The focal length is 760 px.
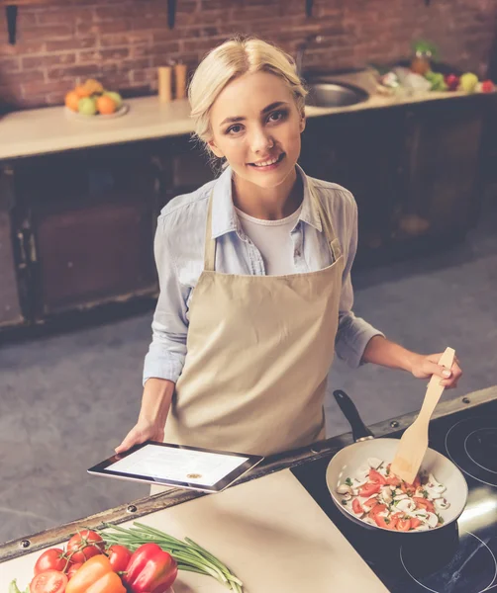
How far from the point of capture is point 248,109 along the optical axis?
154 cm

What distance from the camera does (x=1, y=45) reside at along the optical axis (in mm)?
3928

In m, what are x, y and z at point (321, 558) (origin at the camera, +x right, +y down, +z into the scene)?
(0.14, 0.50, 1.45)

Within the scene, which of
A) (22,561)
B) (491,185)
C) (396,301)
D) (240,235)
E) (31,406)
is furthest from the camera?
(491,185)

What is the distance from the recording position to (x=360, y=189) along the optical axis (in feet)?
14.9

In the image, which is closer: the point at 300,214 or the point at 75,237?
the point at 300,214

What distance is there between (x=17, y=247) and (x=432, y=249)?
106 inches

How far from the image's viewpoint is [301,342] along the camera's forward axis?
5.62ft

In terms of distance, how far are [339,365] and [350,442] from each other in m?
2.19

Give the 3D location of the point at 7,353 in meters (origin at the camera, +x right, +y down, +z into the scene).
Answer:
(-1.24, 0.29, 3.89)

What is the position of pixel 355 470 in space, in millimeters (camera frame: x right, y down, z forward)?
(236, 383, 1662)

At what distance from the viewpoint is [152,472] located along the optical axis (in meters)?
1.38

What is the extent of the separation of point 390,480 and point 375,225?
323 cm

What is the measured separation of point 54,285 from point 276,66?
260 cm

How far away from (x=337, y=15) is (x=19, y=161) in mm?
2369

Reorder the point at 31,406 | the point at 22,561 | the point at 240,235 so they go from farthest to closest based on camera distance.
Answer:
the point at 31,406, the point at 240,235, the point at 22,561

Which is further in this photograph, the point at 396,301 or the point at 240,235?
the point at 396,301

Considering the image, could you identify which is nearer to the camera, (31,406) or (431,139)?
(31,406)

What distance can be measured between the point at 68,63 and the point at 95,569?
3.46 meters

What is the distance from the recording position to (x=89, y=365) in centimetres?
383

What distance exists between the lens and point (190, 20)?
14.3 feet

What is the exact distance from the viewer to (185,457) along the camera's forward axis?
4.75 feet

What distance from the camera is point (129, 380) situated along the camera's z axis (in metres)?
3.73
